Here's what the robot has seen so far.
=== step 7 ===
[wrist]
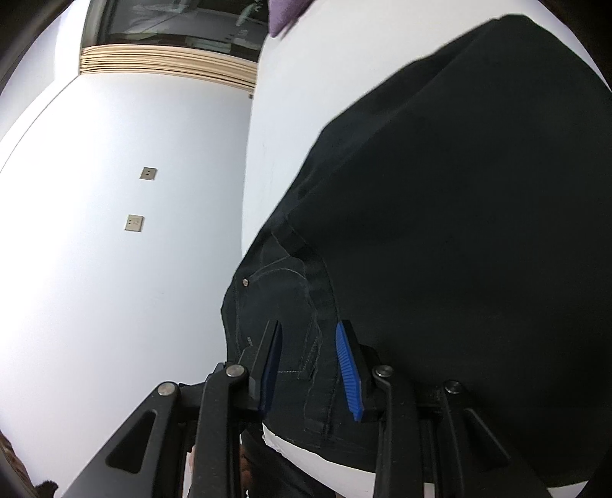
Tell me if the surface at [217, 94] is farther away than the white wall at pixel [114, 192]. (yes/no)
yes
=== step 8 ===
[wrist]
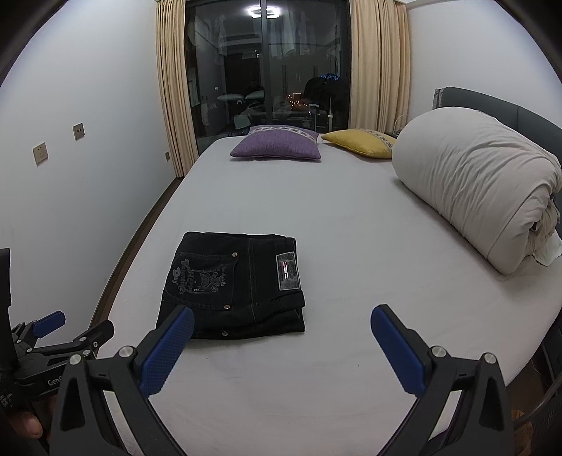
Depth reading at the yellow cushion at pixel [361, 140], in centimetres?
104.2 cm
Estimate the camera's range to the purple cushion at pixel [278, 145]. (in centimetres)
95.0 cm
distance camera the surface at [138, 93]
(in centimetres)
128.9 cm
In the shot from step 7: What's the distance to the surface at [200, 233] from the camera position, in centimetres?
121.3 cm
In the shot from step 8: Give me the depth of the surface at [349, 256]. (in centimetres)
46.5 cm
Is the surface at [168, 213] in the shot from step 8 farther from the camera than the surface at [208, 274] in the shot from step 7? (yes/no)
no
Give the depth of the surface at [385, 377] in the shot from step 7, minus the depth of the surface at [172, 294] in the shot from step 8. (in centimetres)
-25.0 cm
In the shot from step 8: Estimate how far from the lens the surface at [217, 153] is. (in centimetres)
111.1 cm
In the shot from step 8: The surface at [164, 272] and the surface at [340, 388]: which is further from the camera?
the surface at [164, 272]
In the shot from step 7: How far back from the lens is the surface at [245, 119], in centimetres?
168.4 cm
